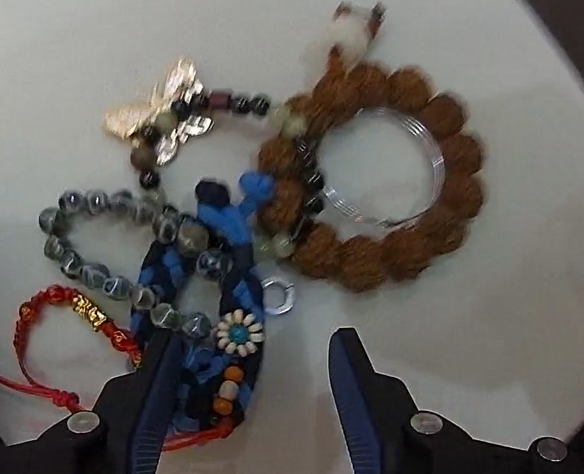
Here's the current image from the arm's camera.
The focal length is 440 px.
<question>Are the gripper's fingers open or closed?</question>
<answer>Open</answer>
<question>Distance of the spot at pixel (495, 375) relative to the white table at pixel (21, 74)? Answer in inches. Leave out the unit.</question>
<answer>9.1</answer>
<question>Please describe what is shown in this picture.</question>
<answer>Several bracelets, including beaded, braided and red cord ones, lie partly overlapping on a pale surface, with dark gripper fingers visible at the bottom of the view.</answer>
